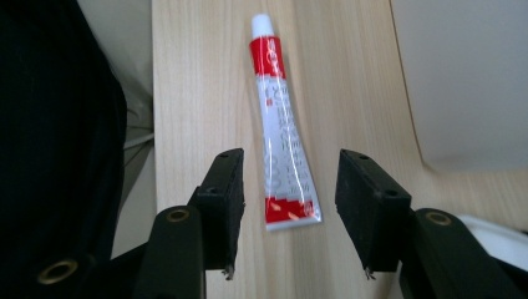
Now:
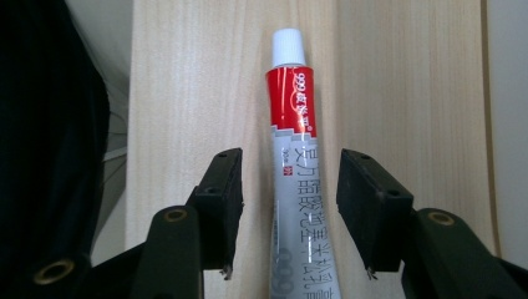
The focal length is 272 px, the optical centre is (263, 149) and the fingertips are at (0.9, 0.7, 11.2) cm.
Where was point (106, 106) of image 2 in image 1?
[124, 104]
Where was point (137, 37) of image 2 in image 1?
[156, 34]
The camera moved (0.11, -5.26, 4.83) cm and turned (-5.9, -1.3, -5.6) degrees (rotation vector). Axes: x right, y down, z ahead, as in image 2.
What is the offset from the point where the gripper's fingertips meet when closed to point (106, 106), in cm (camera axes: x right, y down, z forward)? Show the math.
Same point in image 1: (124, 104)
Lens distortion: small
Without the rotation = (124, 104) rotated by (5.9, 1.3, 5.6) degrees = (135, 62)
Shift in y = 62 - 106 = -44 px
Pixels from centre = 62 - 149 = -87 px
Depth = (focal length · move down - pixels from centre · move ahead) / shift = (272 · (-5.26) - (-87) · 4.83) / (-44) = (-1430.72 - (-420.21)) / (-44) = -1010.51 / (-44) = 23.0 cm
Right of the camera = (x - centre x) · depth / focal length = (106 - 263) · 23.0 / 272 = -13.3 cm
Down from the camera = (y - centre y) · depth / focal length = (106 - 149) · 23.0 / 272 = -3.6 cm
Offset = (right, down, depth) - fingertips = (-13.3, -3.6, 23.0) - (0.9, 0.7, 11.2) = (-14.2, -4.3, 11.8) cm
Would closing now pinch that exact spot? no
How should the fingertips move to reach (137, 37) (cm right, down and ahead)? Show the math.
Same point in image 1: (156, 34)
Lens distortion: small
Without the rotation = (156, 34) rotated by (5.9, 1.3, 5.6) degrees = (171, -10)
Shift in y = -10 - 37 = -47 px
Pixels from centre = -10 - 149 = -159 px
Depth = (focal length · move down - pixels from centre · move ahead) / shift = (272 · (-5.26) - (-159) · 4.83) / (-47) = (-1430.72 - (-767.97)) / (-47) = -662.75 / (-47) = 14.1 cm
Right of the camera = (x - centre x) · depth / focal length = (137 - 263) · 14.1 / 272 = -6.5 cm
Down from the camera = (y - centre y) · depth / focal length = (37 - 149) · 14.1 / 272 = -5.8 cm
Offset = (right, down, depth) - fingertips = (-6.5, -5.8, 14.1) - (0.9, 0.7, 11.2) = (-7.4, -6.5, 2.9) cm
Would closing now pinch that exact spot? no
